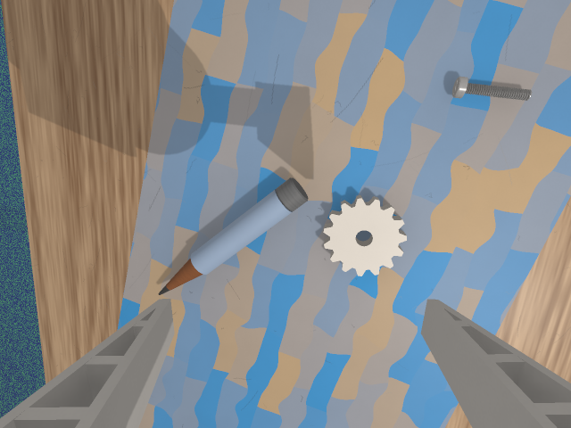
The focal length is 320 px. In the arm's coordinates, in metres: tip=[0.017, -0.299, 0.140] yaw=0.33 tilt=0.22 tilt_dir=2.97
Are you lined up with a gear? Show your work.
Gear: at (369, 248)
Spot straight below the gripper: (318, 236)
Gap right in the image ≈ 0.034 m
Gap up in the image ≈ -0.002 m
Image right, in the arm's axes = (cos(yaw), sin(yaw)) = (cos(0.33), sin(0.33)) = (0.946, 0.324)
Image up, in the arm's axes = (-sin(yaw), cos(yaw)) = (-0.324, 0.946)
Move = gap right · image right + gap up · image up = 0.034 · (0.946, 0.324) + (-0.002) · (-0.324, 0.946) = (0.033, 0.009) m
Target = tip + move = (0.017, -0.299) + (0.033, 0.009) = (0.050, -0.290) m
Length of the move = √(0.033² + 0.009²) = 0.034 m
Lined up (within 0.02 m)? 0.034 ≥ 0.02, so no
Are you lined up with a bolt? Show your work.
Bolt: at (488, 90)
Spot straight below the gripper: (318, 236)
Gap right in the image ≈ 0.092 m
Gap up in the image ≈ 0.093 m
Image right, in the arm's axes = (cos(yaw), sin(yaw)) = (cos(0.33), sin(0.33)) = (0.946, 0.324)
Image up, in the arm's axes = (-sin(yaw), cos(yaw)) = (-0.324, 0.946)
Move = gap right · image right + gap up · image up = 0.092 · (0.946, 0.324) + 0.093 · (-0.324, 0.946) = (0.057, 0.118) m
Target = tip + move = (0.017, -0.299) + (0.057, 0.118) = (0.074, -0.181) m
Length of the move = √(0.057² + 0.118²) = 0.131 m
Lined up (within 0.02 m)? 0.131 ≥ 0.02, so no
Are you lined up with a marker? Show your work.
Marker: at (241, 232)
Spot straight below the gripper: (318, 236)
Gap right in the image ≈ -0.049 m
Gap up in the image ≈ 0.005 m
Image right, in the arm's axes = (cos(yaw), sin(yaw)) = (cos(0.33), sin(0.33)) = (0.946, 0.324)
Image up, in the arm's axes = (-sin(yaw), cos(yaw)) = (-0.324, 0.946)
Move = gap right · image right + gap up · image up = -0.049 · (0.946, 0.324) + 0.005 · (-0.324, 0.946) = (-0.048, -0.011) m
Target = tip + move = (0.017, -0.299) + (-0.048, -0.011) = (-0.031, -0.310) m
Length of the move = √((-0.048)² + (-0.011)²) = 0.049 m
Lined up (within 0.02 m)? 0.049 ≥ 0.02, so no
